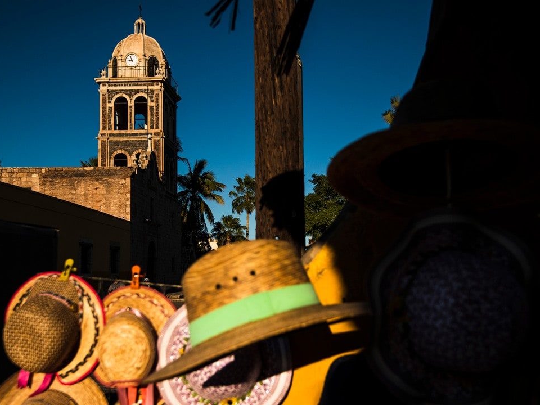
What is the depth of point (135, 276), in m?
2.576
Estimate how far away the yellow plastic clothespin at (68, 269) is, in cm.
260.9
